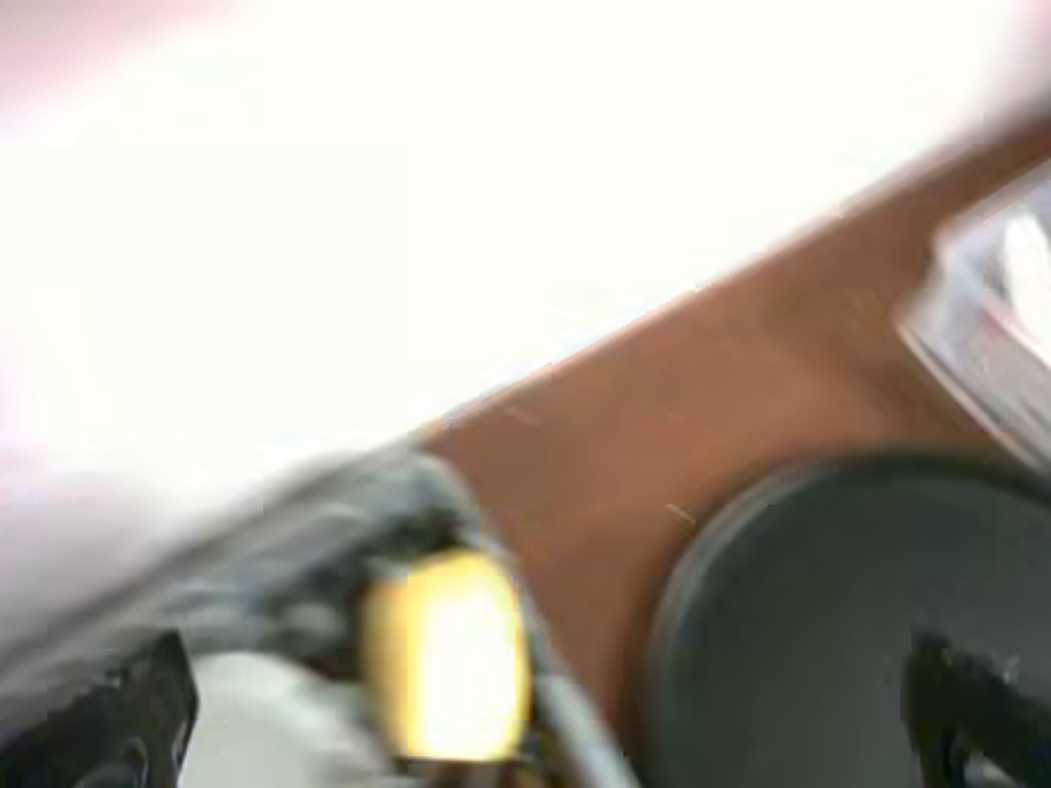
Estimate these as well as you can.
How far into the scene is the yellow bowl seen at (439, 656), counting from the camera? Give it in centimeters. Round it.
36
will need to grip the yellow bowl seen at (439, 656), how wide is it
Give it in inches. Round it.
4
